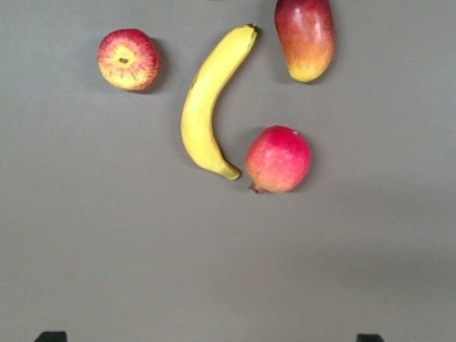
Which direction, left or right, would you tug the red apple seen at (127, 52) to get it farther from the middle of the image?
left
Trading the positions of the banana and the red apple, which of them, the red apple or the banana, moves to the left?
the banana
